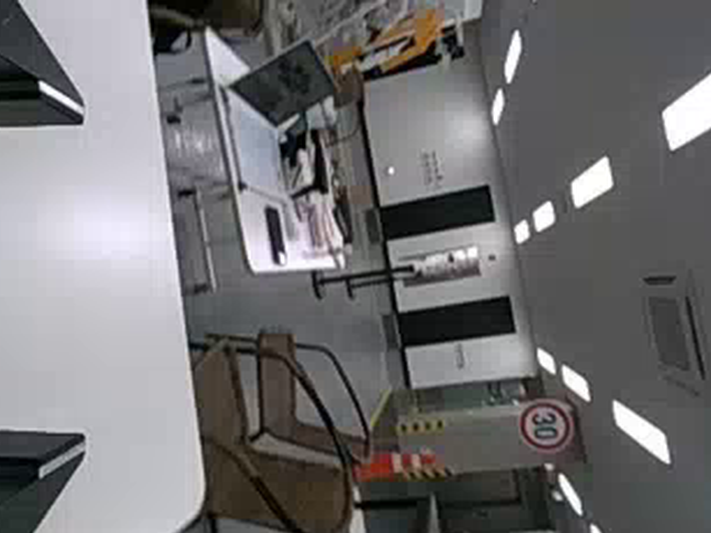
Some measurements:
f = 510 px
Q: Before the grasp: does the round red-rimmed sign located at (545, 418) fit within a 0.2 m grip aperture? Reply YES or NO.
A: NO
Q: how far away is the round red-rimmed sign located at (545, 418) from the camera in this shot
A: Looks like 4.41 m.
